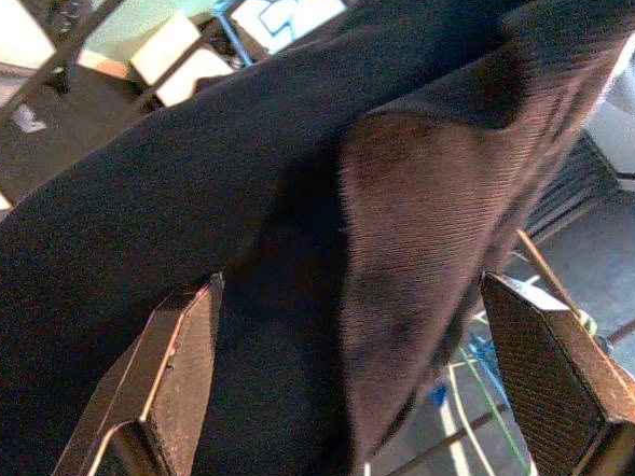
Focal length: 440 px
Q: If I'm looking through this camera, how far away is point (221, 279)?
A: 0.100m
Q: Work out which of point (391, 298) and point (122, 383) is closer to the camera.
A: point (122, 383)
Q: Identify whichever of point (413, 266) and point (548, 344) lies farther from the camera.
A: point (413, 266)
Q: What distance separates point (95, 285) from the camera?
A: 0.104m
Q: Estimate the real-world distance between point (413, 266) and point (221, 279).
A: 0.045m
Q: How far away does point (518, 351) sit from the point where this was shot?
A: 0.092m
